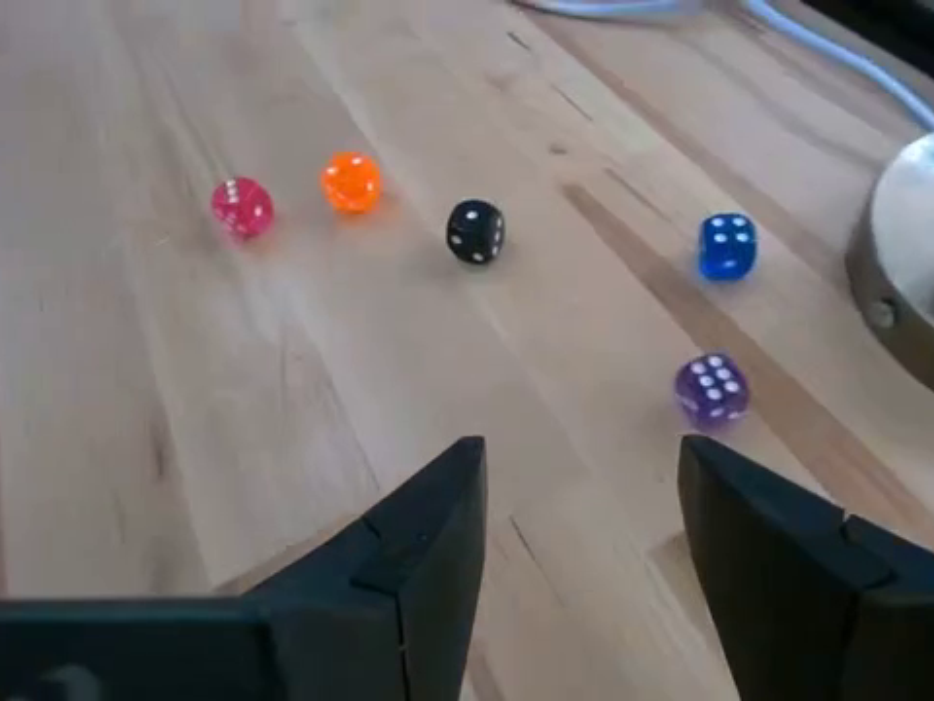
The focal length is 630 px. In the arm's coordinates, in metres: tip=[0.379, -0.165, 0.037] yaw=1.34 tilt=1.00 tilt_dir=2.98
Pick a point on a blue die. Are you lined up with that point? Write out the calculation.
Blue die: pixel (726, 246)
Going straight down, the gripper lands at: (602, 549)
Error right in the image ≈ 0.041 m
Error up in the image ≈ 0.079 m
Image right, in the arm's axes = (cos(yaw), sin(yaw)) = (cos(1.34), sin(1.34)) = (0.229, 0.973)
Image up, in the arm's axes = (-sin(yaw), cos(yaw)) = (-0.973, 0.229)
Move = error right × image right + error up × image up = 0.041 × (0.229, 0.973) + 0.079 × (-0.973, 0.229) = (-0.067, 0.058) m
Target = tip + move = (0.379, -0.165) + (-0.067, 0.058) = (0.312, -0.107) m
Distance to move = √((-0.067)² + 0.058²) = 0.089 m
Lined up (within 0.02 m)? 0.089 ≥ 0.02, so no
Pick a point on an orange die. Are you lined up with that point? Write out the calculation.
Orange die: pixel (351, 184)
Going straight down, the gripper lands at: (602, 549)
Error right in the image ≈ -0.074 m
Error up in the image ≈ 0.116 m
Image right, in the arm's axes = (cos(yaw), sin(yaw)) = (cos(1.34), sin(1.34)) = (0.229, 0.973)
Image up, in the arm's axes = (-sin(yaw), cos(yaw)) = (-0.973, 0.229)
Move = error right × image right + error up × image up = -0.074 × (0.229, 0.973) + 0.116 × (-0.973, 0.229) = (-0.130, -0.045) m
Target = tip + move = (0.379, -0.165) + (-0.130, -0.045) = (0.249, -0.210) m
Distance to move = √((-0.130)² + (-0.045)²) = 0.138 m
Lined up (within 0.02 m)? 0.138 ≥ 0.02, so no
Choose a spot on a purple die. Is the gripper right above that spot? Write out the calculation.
Purple die: pixel (711, 390)
Going straight down, the gripper lands at: (602, 549)
Error right in the image ≈ 0.028 m
Error up in the image ≈ 0.032 m
Image right, in the arm's axes = (cos(yaw), sin(yaw)) = (cos(1.34), sin(1.34)) = (0.229, 0.973)
Image up, in the arm's axes = (-sin(yaw), cos(yaw)) = (-0.973, 0.229)
Move = error right × image right + error up × image up = 0.028 × (0.229, 0.973) + 0.032 × (-0.973, 0.229) = (-0.025, 0.035) m
Target = tip + move = (0.379, -0.165) + (-0.025, 0.035) = (0.354, -0.130) m
Distance to move = √((-0.025)² + 0.035²) = 0.043 m
Lined up (within 0.02 m)? 0.043 ≥ 0.02, so no
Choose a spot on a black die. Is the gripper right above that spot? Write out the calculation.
Black die: pixel (473, 232)
Going straight down, the gripper lands at: (602, 549)
Error right in the image ≈ -0.031 m
Error up in the image ≈ 0.090 m
Image right, in the arm's axes = (cos(yaw), sin(yaw)) = (cos(1.34), sin(1.34)) = (0.229, 0.973)
Image up, in the arm's axes = (-sin(yaw), cos(yaw)) = (-0.973, 0.229)
Move = error right × image right + error up × image up = -0.031 × (0.229, 0.973) + 0.090 × (-0.973, 0.229) = (-0.095, -0.010) m
Target = tip + move = (0.379, -0.165) + (-0.095, -0.010) = (0.284, -0.175) m
Distance to move = √((-0.095)² + (-0.010)²) = 0.096 m
Lined up (within 0.02 m)? 0.096 ≥ 0.02, so no
